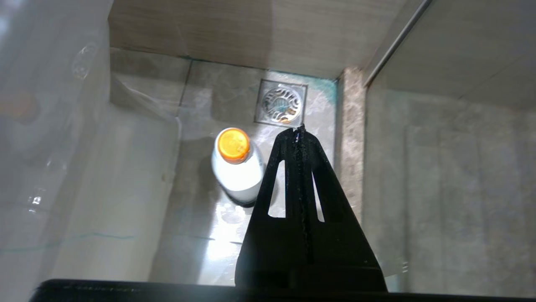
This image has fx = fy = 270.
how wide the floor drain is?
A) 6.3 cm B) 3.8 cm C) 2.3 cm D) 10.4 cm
D
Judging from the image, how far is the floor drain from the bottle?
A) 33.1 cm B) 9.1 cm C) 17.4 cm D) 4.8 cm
A
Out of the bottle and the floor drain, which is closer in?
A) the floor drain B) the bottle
B
